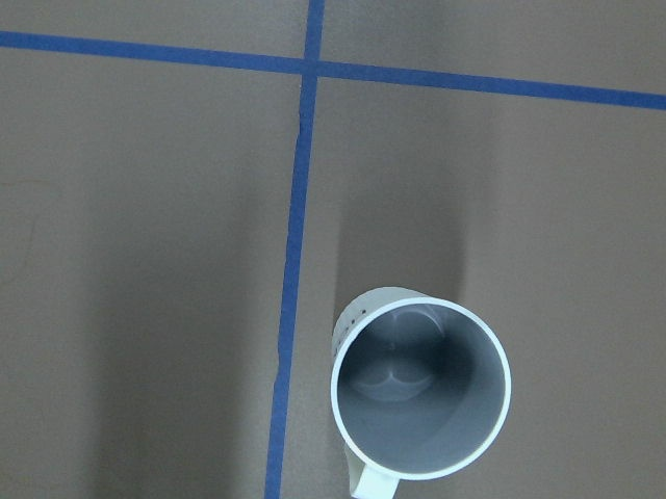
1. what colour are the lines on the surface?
the lines are blue.
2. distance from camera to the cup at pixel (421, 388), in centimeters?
31.0 centimetres
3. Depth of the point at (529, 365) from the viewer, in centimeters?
31.6 centimetres
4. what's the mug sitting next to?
it's next to one of the straight lines marked on the surface.
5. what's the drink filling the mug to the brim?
there's no drink filling it, the mug looks empty
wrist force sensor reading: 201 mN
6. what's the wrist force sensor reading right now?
the wrist force sensor reads 201 mN.
